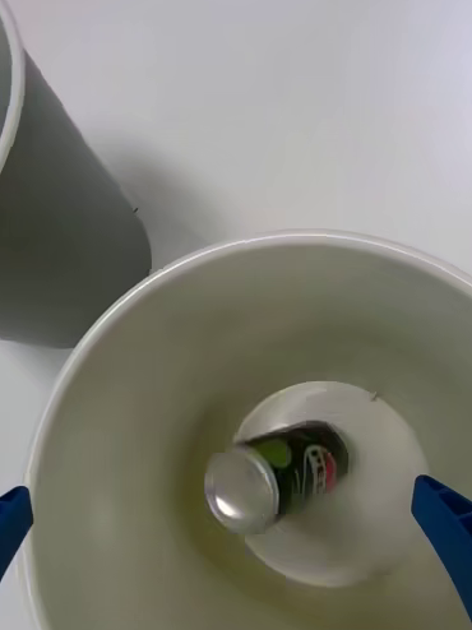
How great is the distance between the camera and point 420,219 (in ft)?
1.388

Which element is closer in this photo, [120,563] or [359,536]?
[120,563]

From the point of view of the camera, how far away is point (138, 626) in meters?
0.211

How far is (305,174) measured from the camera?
456mm

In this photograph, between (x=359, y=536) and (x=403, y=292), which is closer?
(x=403, y=292)

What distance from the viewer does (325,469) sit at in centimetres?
31.8

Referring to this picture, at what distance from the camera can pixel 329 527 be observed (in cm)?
36.9

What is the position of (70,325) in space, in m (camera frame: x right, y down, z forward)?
(-0.131, 0.009, 0.393)

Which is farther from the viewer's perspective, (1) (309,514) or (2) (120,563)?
(1) (309,514)

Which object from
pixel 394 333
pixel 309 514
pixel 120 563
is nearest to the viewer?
pixel 120 563

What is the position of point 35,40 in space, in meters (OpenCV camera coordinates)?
(-0.227, -0.310, 0.579)

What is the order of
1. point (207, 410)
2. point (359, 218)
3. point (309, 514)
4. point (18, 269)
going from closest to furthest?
point (18, 269) → point (207, 410) → point (309, 514) → point (359, 218)

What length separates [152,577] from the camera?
0.794 ft

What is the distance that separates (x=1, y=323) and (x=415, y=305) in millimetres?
261

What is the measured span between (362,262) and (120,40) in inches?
18.67

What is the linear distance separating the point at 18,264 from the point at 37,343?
6.01 inches

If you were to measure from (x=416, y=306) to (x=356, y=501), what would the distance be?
0.217m

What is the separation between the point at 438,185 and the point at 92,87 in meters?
0.362

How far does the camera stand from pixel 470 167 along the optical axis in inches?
16.79

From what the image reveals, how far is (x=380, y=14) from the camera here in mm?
484

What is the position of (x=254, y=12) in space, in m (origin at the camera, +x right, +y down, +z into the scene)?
(0.018, -0.297, 0.514)

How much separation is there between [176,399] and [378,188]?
265 mm

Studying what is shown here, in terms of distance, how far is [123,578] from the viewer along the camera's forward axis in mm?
223
